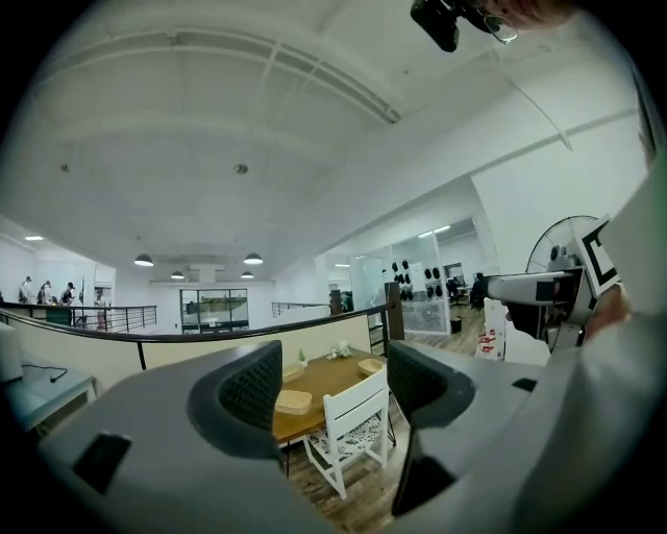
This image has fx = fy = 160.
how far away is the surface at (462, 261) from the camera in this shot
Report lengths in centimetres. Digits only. 509.0
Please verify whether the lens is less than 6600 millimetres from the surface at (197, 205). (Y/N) Y
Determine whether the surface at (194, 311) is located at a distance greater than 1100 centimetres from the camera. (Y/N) N
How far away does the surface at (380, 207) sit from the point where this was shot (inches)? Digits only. 78.2
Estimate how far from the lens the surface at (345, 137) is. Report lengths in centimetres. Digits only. 216.9
